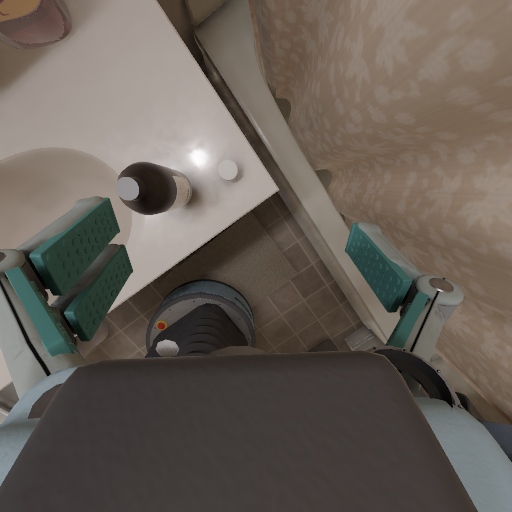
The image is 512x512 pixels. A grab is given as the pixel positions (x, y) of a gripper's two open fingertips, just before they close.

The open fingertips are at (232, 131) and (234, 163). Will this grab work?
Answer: No

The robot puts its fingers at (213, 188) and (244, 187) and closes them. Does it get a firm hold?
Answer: No

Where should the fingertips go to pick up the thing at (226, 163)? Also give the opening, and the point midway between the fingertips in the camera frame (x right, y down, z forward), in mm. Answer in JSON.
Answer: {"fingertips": [[215, 178], [241, 162]], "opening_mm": 53, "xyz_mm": [-48, -148, 426]}

